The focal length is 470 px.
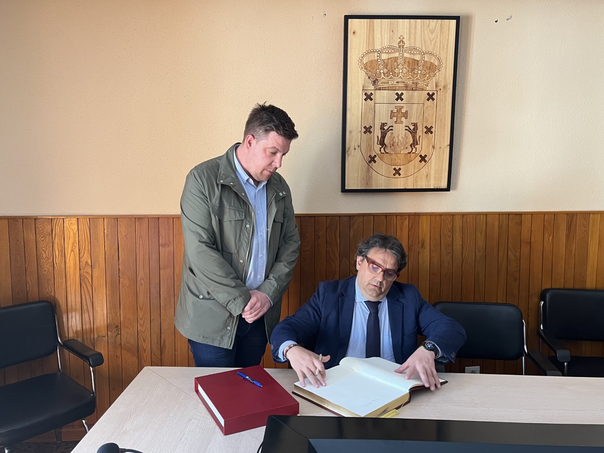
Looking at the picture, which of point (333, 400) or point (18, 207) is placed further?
point (18, 207)

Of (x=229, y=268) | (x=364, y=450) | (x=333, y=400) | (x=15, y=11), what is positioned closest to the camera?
(x=364, y=450)

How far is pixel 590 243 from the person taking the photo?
284cm

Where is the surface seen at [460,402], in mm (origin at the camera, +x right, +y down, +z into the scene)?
(512, 566, 1505)

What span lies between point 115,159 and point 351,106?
4.49 feet

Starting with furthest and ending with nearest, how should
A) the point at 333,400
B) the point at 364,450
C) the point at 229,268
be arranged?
1. the point at 229,268
2. the point at 333,400
3. the point at 364,450

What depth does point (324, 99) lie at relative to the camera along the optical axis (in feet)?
8.76

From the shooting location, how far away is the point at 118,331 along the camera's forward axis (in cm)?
276

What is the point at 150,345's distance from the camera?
109 inches

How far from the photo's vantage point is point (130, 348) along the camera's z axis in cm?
278

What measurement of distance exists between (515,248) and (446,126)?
86cm

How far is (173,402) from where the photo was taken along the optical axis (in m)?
1.49

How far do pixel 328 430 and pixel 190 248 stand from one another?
145 centimetres

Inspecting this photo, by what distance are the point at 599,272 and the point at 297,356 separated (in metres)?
2.24

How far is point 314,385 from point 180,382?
0.48 metres

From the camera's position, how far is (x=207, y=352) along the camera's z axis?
84.9 inches

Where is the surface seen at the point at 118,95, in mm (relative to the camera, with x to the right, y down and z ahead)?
(-1021, -732, 2602)

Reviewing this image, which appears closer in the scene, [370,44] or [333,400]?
[333,400]

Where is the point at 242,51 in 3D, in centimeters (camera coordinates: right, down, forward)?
(-33, -98, 261)

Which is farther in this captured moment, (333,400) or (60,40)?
(60,40)

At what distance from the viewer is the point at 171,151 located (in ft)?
8.73

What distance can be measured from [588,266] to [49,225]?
3197 mm

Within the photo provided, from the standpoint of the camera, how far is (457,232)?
2793 mm
